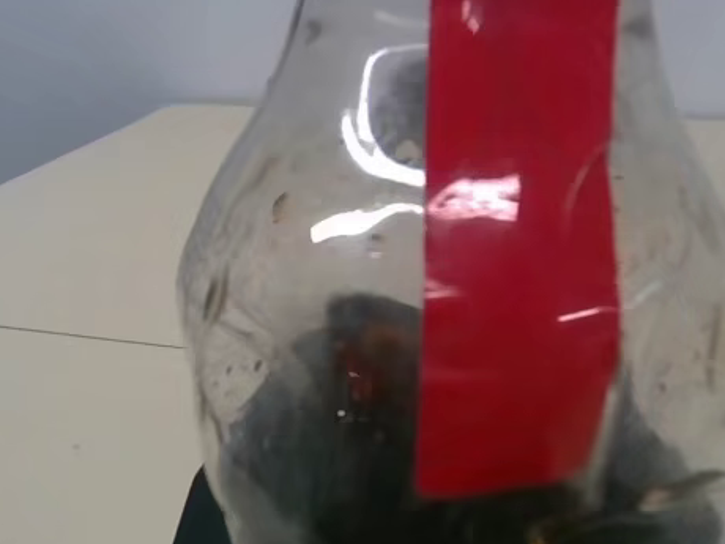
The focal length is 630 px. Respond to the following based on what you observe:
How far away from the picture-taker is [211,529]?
65 millimetres

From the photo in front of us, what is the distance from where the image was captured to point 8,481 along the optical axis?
18.9cm

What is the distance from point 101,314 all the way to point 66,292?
0.108 feet

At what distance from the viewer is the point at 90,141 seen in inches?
25.22

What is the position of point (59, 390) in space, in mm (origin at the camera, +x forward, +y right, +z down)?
(229, -112, 44)

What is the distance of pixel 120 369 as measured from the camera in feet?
0.783

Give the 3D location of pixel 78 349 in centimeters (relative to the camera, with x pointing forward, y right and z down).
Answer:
(25.2, -11.5, 3.1)

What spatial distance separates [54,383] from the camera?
9.16 inches

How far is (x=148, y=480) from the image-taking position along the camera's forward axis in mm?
187

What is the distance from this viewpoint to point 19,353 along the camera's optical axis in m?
0.251

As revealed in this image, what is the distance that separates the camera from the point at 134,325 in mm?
265

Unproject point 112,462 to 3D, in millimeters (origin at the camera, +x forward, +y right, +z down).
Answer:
(194, -78, 60)

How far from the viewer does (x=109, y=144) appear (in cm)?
50.9
